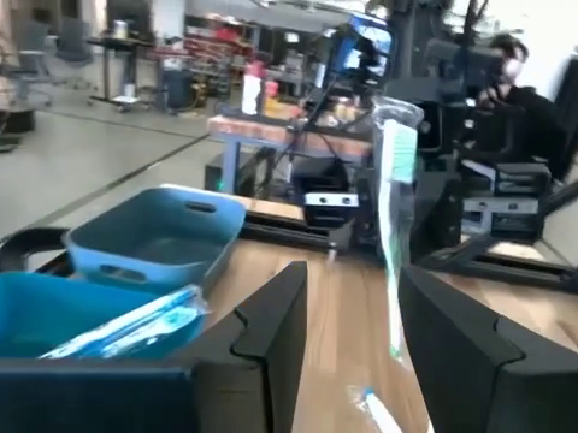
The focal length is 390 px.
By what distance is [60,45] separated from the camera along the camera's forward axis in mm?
5163

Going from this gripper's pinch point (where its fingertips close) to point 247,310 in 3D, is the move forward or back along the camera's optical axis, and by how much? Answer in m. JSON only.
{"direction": "back", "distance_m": 0.033}

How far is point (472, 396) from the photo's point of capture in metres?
0.064

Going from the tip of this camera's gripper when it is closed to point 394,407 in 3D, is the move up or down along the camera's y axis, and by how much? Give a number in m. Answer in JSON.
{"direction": "down", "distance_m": 0.156}

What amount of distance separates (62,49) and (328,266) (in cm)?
588.2

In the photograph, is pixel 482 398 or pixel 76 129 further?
pixel 76 129

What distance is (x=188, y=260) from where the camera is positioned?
54.3 centimetres

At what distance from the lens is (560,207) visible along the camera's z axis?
557mm

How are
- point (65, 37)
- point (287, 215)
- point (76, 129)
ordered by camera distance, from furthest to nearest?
point (65, 37) → point (76, 129) → point (287, 215)

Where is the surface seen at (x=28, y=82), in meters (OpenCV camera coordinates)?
(-3.059, -1.582, 4.815)

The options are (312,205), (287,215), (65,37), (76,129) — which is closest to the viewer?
(312,205)

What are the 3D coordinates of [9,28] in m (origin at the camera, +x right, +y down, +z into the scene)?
(-3.016, -2.039, 4.443)

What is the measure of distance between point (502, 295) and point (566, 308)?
3.74 inches

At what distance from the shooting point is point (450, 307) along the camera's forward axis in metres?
0.075

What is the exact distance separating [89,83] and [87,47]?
462 millimetres

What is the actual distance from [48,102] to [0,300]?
5.791 meters

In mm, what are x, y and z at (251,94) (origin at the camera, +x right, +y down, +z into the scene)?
(-165, -543, 1754)

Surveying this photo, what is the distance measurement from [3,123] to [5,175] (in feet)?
3.310

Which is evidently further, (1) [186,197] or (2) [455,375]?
(1) [186,197]

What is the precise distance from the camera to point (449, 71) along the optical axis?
30.6 cm

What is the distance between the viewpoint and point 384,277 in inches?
22.47

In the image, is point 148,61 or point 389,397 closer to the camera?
point 389,397

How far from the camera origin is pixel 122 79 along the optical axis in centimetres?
537.4

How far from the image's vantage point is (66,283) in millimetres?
359

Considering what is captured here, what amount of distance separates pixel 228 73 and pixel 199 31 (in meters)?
0.589

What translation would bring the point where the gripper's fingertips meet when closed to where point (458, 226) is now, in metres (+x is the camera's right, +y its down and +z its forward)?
(0.101, -0.013, 0.158)

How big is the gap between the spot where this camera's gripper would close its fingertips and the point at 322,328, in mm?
353
